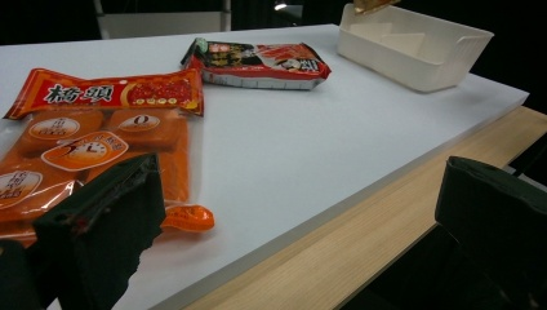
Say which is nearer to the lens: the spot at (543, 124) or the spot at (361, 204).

The spot at (361, 204).

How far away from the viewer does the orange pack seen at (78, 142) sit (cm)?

About 22.4 centimetres.

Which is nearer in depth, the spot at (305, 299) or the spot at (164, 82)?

The spot at (305, 299).

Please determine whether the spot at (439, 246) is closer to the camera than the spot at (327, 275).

No.

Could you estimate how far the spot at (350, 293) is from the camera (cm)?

About 19.3 centimetres.

